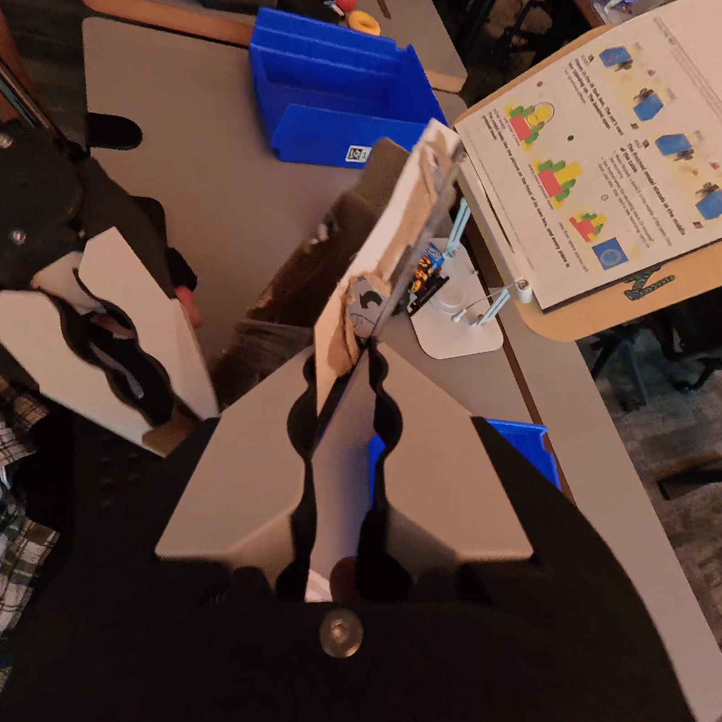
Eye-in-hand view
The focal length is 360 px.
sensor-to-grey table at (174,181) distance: 53 centimeters.
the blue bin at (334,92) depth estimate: 74 centimeters.
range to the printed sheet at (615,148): 43 centimeters.
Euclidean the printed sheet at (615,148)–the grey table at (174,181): 56 centimeters.
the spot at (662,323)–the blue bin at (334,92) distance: 134 centimeters.
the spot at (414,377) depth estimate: 11 centimeters.
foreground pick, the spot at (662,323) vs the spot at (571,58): The spot at (571,58).
